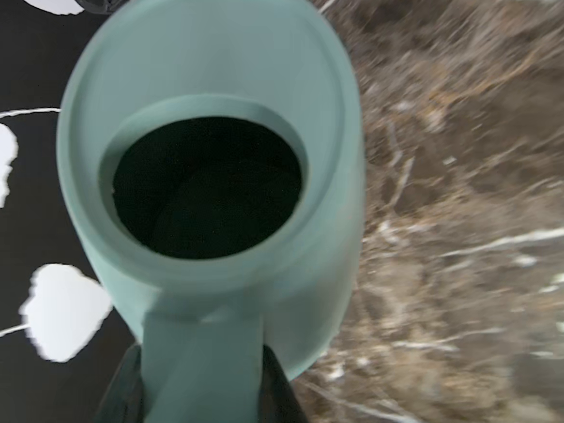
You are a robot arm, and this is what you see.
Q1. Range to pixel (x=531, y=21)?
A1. 23.9 cm.

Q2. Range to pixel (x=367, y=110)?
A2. 30.5 cm.

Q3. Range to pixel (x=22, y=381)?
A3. 29.8 cm.

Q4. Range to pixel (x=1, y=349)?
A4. 28.6 cm.

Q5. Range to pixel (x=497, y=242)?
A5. 27.9 cm.

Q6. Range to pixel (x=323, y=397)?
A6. 40.2 cm.

